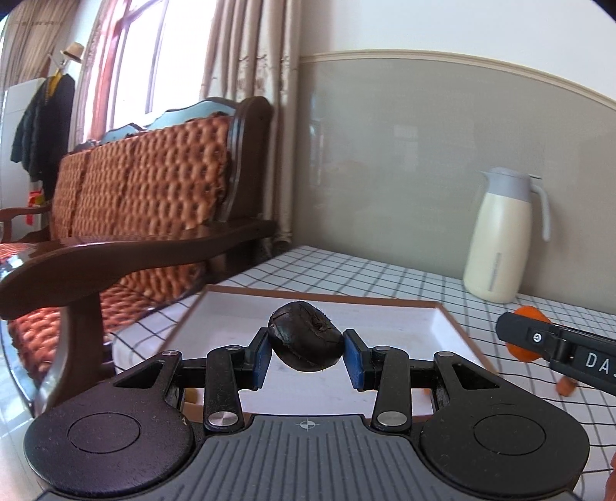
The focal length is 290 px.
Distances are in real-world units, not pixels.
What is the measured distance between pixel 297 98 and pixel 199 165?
0.33m

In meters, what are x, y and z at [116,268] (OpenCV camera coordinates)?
(-0.281, 0.005, 0.355)

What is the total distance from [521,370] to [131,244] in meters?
0.59

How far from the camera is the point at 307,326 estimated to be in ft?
0.43

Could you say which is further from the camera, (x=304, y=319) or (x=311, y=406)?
(x=311, y=406)

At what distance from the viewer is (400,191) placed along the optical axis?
67.0 centimetres

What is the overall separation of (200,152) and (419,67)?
0.61 meters

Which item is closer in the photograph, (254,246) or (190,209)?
(190,209)

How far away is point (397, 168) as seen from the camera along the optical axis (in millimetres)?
659

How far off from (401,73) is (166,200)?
2.350ft

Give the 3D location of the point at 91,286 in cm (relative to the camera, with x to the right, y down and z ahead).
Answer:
(-30.3, 2.9, 31.7)

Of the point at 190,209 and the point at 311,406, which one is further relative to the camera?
the point at 190,209

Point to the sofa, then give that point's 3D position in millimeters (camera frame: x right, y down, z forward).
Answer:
(154, 184), at (-458, -240, 750)

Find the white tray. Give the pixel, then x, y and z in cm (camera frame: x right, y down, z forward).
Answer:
(443, 320), at (18.4, 7.5, 35.4)

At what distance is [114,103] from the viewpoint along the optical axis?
4.323 ft

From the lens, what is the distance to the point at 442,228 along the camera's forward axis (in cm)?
64.2

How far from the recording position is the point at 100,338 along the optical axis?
36.3cm

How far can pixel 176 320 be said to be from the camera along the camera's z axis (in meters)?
0.37

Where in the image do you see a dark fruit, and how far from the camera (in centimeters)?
(304,339), 12.7 centimeters

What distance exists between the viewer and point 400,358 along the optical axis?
0.296ft
